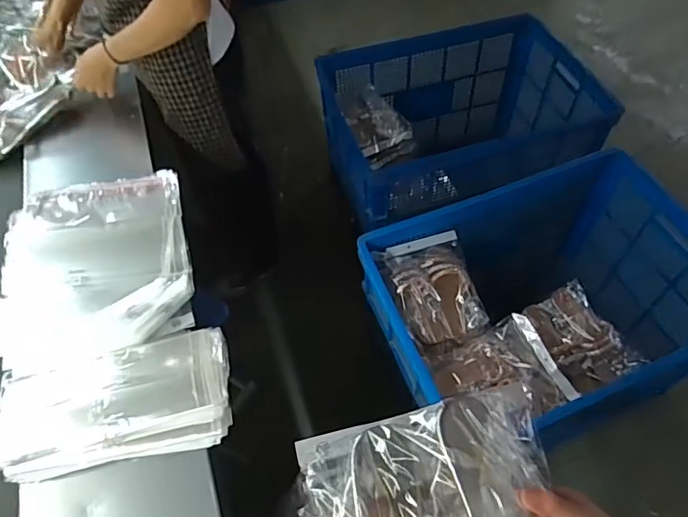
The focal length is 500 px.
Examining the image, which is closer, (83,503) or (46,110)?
(83,503)

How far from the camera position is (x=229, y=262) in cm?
154.5

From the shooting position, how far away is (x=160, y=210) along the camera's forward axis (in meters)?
0.940

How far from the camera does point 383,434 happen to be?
469 millimetres

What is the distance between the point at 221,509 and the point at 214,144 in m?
0.818

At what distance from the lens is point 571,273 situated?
1.539 metres

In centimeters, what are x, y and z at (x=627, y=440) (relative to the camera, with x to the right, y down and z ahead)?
(85.4, 54.8, 145.0)

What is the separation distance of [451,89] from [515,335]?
1.103 meters

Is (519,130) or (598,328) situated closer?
(598,328)

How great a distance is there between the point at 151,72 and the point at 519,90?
137.9cm

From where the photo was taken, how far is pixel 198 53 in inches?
40.78

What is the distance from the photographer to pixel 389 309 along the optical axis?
3.605ft

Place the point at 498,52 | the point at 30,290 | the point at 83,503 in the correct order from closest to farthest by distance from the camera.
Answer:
the point at 83,503 < the point at 30,290 < the point at 498,52

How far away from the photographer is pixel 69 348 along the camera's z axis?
76.8cm

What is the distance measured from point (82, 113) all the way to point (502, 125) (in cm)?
155.4

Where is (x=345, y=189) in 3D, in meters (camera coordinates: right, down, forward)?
(0.008, -0.225, 1.635)

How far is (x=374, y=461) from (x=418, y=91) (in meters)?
1.596

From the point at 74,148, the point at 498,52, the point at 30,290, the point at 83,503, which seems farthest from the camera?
the point at 498,52

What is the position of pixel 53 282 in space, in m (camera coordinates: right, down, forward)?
(-0.462, 0.039, 0.826)

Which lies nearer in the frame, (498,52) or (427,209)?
(427,209)

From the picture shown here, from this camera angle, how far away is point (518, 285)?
5.427 ft

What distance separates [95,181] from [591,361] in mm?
1119

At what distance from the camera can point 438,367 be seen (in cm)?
108.2
